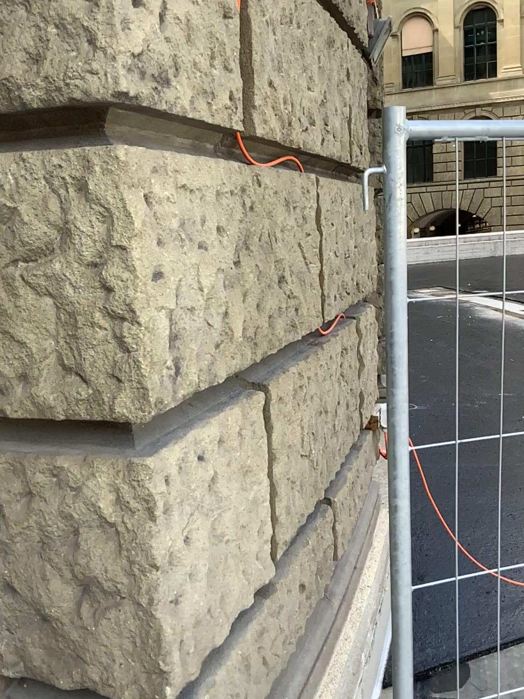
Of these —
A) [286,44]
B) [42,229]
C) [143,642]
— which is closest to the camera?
[42,229]

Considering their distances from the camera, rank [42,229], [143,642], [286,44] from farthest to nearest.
1. [286,44]
2. [143,642]
3. [42,229]

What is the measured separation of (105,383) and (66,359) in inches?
3.2

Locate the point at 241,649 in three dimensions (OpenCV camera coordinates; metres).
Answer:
(-0.04, 0.65, 1.62)

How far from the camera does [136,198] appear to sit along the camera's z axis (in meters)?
1.20

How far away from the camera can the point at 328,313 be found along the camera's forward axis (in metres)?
2.40

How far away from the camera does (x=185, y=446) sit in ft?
4.50

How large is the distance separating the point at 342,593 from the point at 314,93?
64.1 inches

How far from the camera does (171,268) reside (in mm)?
1305

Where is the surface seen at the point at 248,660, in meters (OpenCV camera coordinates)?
(-0.03, 0.69, 1.65)

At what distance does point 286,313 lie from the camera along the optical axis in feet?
6.38

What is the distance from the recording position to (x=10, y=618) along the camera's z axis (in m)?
1.40

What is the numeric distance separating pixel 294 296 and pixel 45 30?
1.01 m

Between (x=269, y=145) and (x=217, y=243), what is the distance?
0.47m

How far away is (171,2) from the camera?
1.29 metres

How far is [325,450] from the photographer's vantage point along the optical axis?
7.67 ft

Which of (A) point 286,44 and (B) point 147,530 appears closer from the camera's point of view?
(B) point 147,530

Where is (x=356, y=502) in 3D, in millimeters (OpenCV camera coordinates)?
(358, 577, 2798)

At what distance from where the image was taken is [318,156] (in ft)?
7.46

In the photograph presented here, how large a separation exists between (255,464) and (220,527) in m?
0.23

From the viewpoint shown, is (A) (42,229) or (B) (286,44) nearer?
(A) (42,229)

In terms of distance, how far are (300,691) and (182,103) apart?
61.7 inches
